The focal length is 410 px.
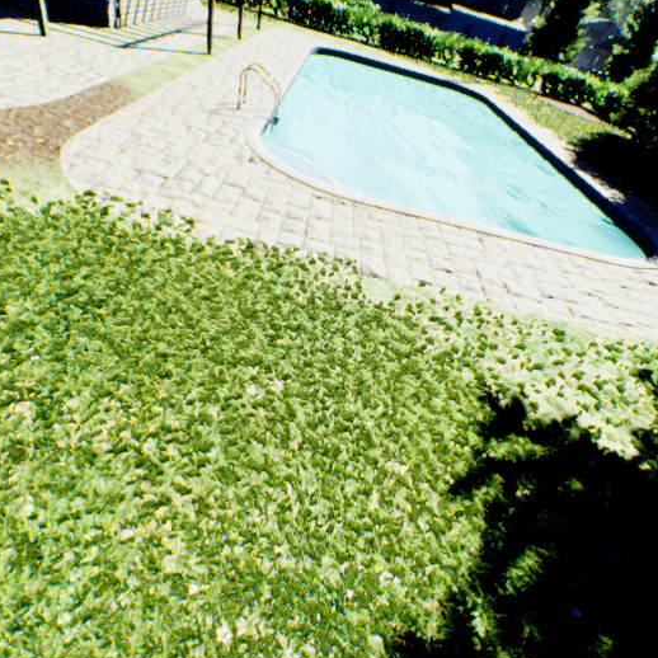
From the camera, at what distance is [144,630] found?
229cm

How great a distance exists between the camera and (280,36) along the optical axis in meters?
21.2

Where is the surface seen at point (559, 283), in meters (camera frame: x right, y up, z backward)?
(3.87, 0.76, -6.76)

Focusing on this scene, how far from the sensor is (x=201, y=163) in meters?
7.08

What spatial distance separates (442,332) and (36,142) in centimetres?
674

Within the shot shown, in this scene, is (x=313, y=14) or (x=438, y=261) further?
(x=313, y=14)

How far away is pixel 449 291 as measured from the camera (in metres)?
5.77

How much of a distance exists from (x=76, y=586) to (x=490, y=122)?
24010 millimetres

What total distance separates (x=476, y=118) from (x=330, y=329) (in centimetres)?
2308

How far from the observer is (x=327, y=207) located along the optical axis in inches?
272

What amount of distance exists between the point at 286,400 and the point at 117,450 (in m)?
1.36

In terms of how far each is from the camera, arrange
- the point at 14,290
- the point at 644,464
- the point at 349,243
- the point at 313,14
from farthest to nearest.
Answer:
the point at 313,14 > the point at 349,243 > the point at 644,464 > the point at 14,290

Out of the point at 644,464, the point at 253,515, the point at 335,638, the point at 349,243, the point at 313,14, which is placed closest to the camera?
the point at 335,638

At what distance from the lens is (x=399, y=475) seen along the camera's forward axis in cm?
333

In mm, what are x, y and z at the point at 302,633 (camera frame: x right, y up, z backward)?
(-152, -1780, -2432)

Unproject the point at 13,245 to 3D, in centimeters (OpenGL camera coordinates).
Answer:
(-336, 89, -435)

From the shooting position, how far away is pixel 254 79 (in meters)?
12.7

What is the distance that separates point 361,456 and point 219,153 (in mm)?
6518

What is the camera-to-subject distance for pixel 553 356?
5.17 metres

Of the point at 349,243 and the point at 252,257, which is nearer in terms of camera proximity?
the point at 252,257

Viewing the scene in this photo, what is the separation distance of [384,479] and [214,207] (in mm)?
4603

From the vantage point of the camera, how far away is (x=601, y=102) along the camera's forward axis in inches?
1135

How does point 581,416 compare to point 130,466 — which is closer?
point 130,466
